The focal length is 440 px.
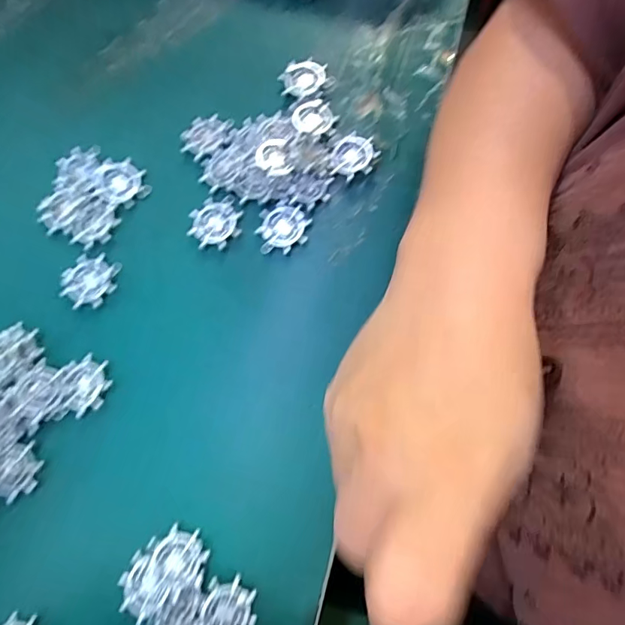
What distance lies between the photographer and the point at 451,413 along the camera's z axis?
0.132 metres

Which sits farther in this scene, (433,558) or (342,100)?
(342,100)

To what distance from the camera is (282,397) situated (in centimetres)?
26.6

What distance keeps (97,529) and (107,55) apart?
1.021 ft

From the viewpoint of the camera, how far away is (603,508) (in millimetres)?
150

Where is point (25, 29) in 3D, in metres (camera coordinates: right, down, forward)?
(-0.206, -0.203, 0.316)

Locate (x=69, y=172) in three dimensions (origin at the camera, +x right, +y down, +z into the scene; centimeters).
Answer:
(-15.9, -9.1, 28.7)

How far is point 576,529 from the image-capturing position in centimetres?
15.9

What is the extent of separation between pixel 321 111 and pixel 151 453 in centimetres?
24.1

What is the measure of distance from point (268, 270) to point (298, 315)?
1.33 inches

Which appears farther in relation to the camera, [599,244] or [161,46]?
[161,46]

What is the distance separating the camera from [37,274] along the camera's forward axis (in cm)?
27.5

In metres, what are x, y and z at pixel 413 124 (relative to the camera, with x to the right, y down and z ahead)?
(0.068, -0.127, 0.297)

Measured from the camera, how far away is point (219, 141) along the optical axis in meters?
0.289

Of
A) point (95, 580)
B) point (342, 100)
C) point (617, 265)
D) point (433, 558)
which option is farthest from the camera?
point (342, 100)

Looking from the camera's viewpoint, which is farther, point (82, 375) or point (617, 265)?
point (82, 375)

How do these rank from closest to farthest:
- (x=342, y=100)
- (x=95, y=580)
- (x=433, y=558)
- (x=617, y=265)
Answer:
(x=433, y=558), (x=617, y=265), (x=95, y=580), (x=342, y=100)

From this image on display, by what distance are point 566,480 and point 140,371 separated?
22.2 cm

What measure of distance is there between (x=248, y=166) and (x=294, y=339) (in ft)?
0.373

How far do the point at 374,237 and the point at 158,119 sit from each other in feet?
0.553

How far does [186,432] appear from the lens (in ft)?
0.845

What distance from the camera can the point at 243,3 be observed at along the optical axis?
316 millimetres

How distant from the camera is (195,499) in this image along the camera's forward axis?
0.250 metres
